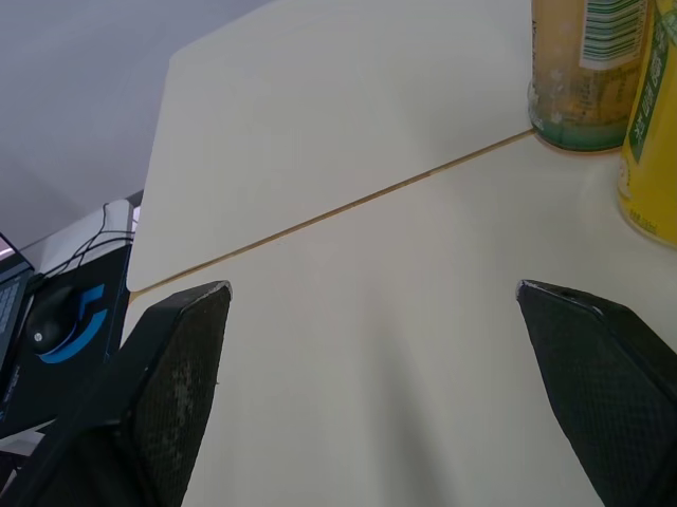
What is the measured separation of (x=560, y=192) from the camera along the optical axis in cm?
20.5

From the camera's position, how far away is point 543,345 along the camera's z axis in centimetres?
9.0

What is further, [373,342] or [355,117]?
[355,117]

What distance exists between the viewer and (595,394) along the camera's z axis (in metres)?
0.07

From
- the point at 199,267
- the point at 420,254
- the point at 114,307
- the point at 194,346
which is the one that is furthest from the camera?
the point at 114,307

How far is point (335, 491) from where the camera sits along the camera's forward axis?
16.3cm

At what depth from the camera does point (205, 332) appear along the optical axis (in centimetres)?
8.3

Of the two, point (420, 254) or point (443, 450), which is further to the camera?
point (420, 254)

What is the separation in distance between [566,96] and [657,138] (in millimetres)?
56

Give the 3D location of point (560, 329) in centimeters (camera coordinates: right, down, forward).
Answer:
(4.5, 1.5, 8.3)

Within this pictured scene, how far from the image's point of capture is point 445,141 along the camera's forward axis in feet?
0.84

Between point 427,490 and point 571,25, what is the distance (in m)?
0.20

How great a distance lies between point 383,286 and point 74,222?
775 millimetres

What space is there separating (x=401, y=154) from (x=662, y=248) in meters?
0.15

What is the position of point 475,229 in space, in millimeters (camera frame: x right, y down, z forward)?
(70, -13, 211)

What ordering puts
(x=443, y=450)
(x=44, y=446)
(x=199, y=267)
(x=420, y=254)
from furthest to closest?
(x=199, y=267) → (x=420, y=254) → (x=443, y=450) → (x=44, y=446)

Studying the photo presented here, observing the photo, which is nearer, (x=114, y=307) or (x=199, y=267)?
(x=199, y=267)

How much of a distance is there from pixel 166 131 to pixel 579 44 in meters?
0.38

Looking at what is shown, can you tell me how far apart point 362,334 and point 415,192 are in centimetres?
9.1

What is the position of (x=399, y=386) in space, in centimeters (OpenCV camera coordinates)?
(2.6, 5.6, 17.8)

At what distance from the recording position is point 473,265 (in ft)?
0.66

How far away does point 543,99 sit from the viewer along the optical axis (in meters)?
0.21

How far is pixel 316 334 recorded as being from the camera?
210 millimetres
